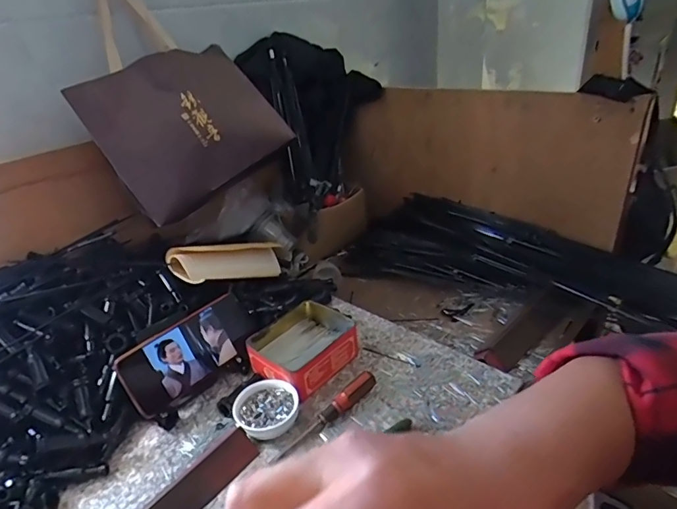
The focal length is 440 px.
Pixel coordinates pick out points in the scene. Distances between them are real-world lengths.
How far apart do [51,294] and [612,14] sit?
0.823 metres

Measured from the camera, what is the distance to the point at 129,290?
0.642 metres

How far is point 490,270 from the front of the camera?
754 mm

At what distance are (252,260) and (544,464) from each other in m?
0.639

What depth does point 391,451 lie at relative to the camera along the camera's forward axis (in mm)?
165

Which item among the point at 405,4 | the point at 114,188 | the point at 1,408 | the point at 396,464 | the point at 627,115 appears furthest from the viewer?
the point at 405,4

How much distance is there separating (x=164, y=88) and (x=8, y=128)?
0.709 ft

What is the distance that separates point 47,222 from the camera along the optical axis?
64.4 centimetres

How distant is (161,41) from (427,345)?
0.633 metres

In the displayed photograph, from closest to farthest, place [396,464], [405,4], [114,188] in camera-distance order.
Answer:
[396,464]
[114,188]
[405,4]

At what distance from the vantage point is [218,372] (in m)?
0.596

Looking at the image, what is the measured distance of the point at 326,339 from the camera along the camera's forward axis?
0.629 metres

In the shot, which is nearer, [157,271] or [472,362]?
[472,362]

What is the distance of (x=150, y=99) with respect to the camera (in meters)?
0.656

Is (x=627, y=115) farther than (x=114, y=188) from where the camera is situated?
No

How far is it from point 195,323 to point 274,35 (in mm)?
674

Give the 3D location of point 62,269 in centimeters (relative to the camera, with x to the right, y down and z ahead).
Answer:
(-38.2, 2.1, 61.5)

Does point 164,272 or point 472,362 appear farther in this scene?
point 164,272

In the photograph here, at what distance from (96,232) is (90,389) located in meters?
0.267

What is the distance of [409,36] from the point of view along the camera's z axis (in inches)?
50.52

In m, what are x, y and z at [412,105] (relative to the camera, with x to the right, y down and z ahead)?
(0.143, -0.288, 0.857)

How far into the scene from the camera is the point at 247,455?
0.475 m

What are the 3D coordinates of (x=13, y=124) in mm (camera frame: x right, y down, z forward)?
(-449, -180, 613)
